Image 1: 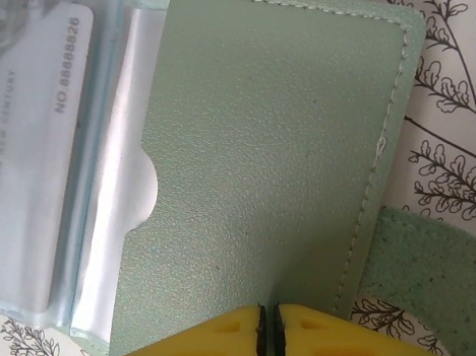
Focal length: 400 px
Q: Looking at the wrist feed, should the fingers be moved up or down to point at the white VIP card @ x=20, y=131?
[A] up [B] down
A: [A]
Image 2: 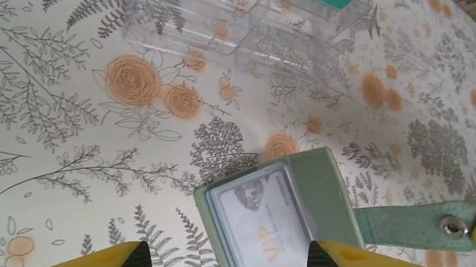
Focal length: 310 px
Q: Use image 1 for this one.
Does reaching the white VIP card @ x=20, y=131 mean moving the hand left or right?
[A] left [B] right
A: [A]
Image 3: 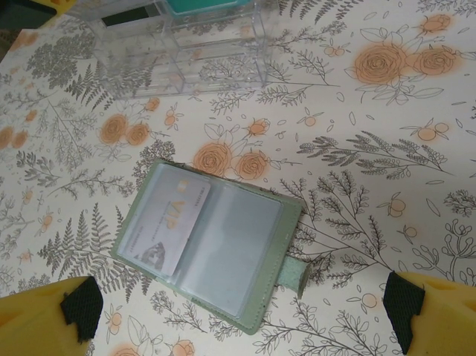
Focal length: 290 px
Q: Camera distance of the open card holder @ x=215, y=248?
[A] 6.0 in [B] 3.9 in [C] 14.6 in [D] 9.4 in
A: [D]
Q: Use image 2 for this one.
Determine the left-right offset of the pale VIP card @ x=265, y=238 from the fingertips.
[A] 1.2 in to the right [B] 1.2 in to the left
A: [A]
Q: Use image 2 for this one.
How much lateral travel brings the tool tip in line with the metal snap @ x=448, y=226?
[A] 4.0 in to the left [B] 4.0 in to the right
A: [B]
